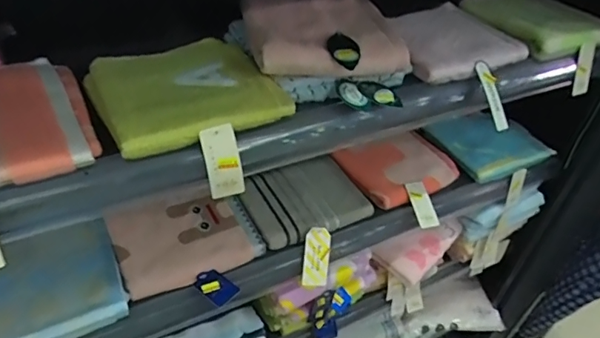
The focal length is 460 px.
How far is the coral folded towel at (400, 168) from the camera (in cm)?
83.4
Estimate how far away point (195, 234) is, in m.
0.665
